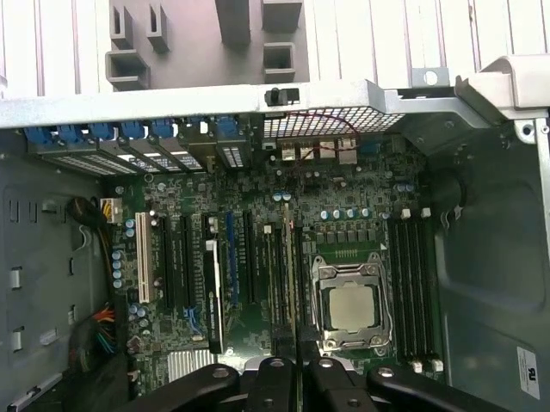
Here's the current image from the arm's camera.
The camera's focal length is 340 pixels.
Question: What distance separates pixel 373,306 from the camera? Use a full sentence.
Answer: The camera's distance to pixel 373,306 comes out to 331 millimeters.

Question: What's the range from the camera to pixel 451,119? Use a full sentence.
Answer: The camera sees pixel 451,119 at a depth of 229 millimeters.

Question: Quick one: depth of pixel 253,92? Use a full sentence.
Answer: Pixel 253,92 is at a depth of 194 millimeters.

Question: Which lies at a shorter distance from the camera: pixel 57,345 or pixel 186,173? Use a full sentence.
Answer: Of pixel 186,173 and pixel 57,345, the one nearer the lens is pixel 57,345.

